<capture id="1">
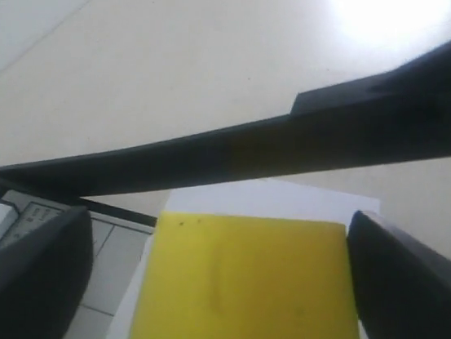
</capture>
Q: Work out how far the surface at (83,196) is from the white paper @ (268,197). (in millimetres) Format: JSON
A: {"value_mm": 113}
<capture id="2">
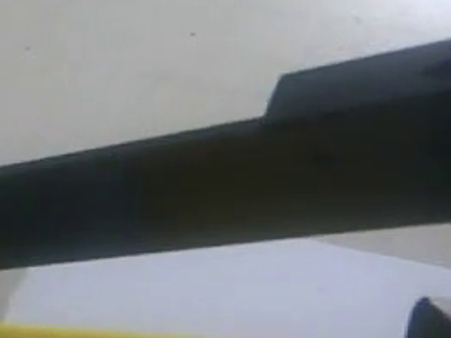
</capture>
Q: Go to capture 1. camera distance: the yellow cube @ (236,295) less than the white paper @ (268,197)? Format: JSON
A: {"value": true}
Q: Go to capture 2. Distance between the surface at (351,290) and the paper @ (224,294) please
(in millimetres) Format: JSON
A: {"value_mm": 39}
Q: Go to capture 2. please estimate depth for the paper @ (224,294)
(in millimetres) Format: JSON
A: {"value_mm": 261}
